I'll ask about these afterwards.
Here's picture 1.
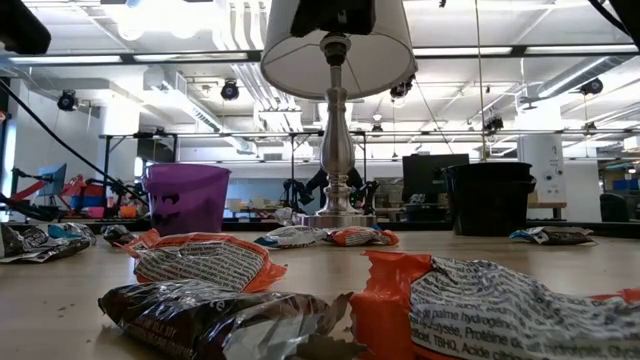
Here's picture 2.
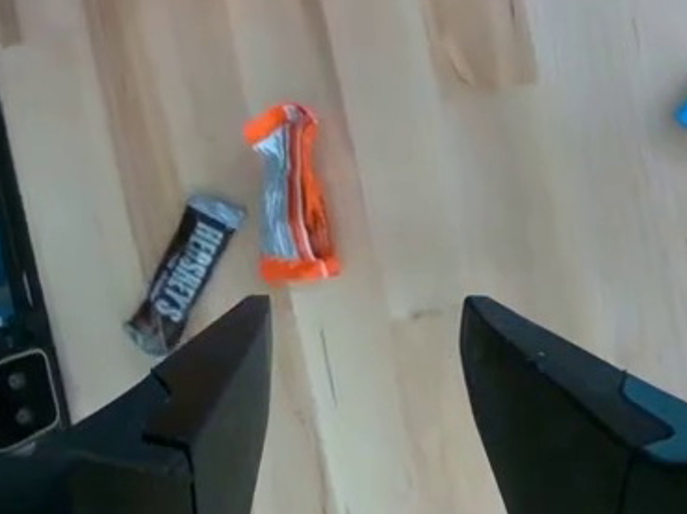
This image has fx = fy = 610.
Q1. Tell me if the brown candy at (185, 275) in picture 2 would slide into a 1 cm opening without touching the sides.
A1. No.

